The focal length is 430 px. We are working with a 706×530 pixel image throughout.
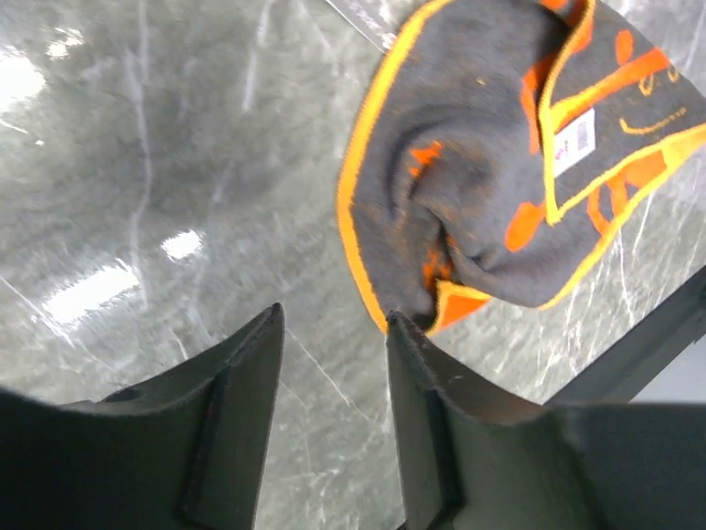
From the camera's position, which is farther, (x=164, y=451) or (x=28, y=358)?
(x=28, y=358)

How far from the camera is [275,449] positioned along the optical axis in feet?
0.907

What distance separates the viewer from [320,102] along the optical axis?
211 mm

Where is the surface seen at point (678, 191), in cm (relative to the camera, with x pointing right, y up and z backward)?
(31.7, 7.4, -41.3)

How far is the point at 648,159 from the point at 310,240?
306 millimetres

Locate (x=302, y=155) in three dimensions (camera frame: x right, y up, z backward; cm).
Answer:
(-2.4, 5.6, -21.6)

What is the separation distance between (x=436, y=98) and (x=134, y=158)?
15.4cm

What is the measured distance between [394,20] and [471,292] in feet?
0.554

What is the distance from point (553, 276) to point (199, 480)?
29.8 centimetres

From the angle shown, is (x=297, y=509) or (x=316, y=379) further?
(x=297, y=509)

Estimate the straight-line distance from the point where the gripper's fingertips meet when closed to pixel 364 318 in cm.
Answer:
12.6

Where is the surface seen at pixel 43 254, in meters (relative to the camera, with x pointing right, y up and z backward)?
(-0.127, 0.005, -0.176)

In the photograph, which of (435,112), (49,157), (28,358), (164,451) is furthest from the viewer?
(435,112)

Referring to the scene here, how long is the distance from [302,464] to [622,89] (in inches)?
13.53

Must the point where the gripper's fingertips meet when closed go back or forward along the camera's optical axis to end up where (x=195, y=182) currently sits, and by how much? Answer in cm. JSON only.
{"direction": "forward", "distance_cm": 4.7}

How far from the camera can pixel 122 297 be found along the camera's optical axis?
0.649 ft

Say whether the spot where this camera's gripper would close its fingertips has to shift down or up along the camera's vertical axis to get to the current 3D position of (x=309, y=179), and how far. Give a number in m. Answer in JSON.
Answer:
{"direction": "up", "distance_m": 0.063}

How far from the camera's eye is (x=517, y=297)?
28.7cm

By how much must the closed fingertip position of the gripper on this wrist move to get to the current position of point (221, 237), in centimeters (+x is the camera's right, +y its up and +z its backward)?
(-5.8, 3.2, -6.1)

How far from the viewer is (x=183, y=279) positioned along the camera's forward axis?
8.22 inches

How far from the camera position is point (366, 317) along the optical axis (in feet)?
0.900

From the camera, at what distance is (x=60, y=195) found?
17.2cm

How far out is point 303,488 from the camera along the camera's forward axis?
0.302 m

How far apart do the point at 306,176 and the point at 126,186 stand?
3.27 inches

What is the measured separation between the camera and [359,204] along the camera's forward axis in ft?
0.790

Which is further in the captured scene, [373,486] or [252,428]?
[373,486]

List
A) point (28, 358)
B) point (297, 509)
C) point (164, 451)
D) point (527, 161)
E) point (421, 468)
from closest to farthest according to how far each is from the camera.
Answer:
point (164, 451) → point (421, 468) → point (28, 358) → point (527, 161) → point (297, 509)
